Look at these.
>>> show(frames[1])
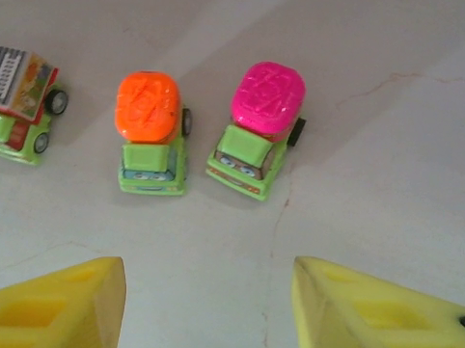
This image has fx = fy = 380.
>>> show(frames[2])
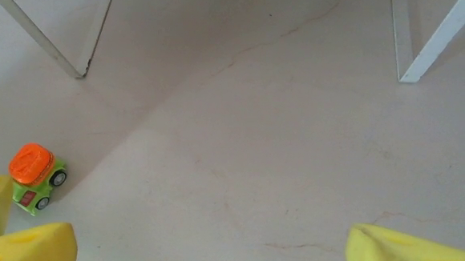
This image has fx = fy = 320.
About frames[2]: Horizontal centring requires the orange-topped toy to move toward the right.
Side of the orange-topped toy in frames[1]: left.
